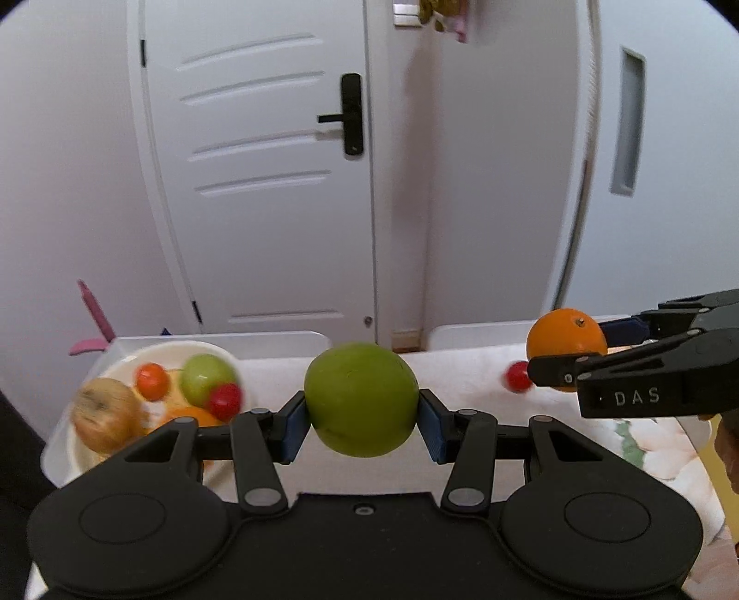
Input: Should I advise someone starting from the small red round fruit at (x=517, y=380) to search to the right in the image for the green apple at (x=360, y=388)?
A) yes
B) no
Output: B
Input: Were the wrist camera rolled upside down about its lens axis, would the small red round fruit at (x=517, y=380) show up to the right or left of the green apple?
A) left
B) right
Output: A
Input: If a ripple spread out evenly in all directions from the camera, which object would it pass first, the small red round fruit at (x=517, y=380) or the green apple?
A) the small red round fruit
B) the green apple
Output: B
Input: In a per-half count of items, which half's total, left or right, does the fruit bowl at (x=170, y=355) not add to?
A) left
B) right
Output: B
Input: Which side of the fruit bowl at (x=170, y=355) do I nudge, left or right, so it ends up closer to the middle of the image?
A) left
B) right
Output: A
